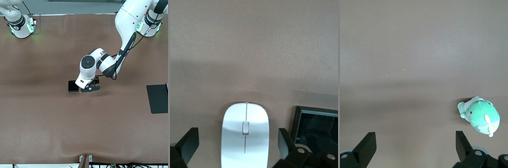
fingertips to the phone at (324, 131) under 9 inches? Yes.
